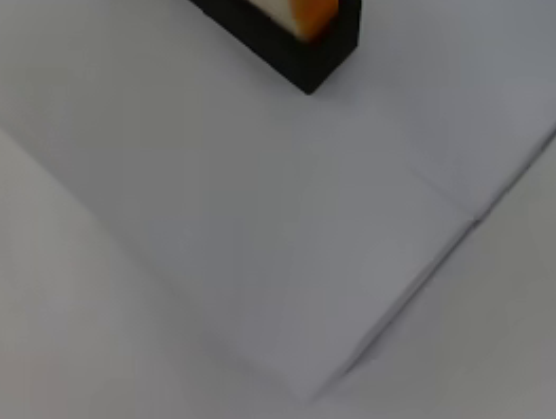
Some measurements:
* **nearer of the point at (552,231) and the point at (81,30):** The point at (552,231)
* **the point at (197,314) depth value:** 25.3 centimetres
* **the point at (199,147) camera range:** 26.9 centimetres
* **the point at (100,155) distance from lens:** 27.1 centimetres
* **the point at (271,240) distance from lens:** 25.6 centimetres
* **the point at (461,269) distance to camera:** 24.7 centimetres
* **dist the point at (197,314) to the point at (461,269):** 10.4 centimetres
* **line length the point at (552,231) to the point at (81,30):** 21.5 centimetres
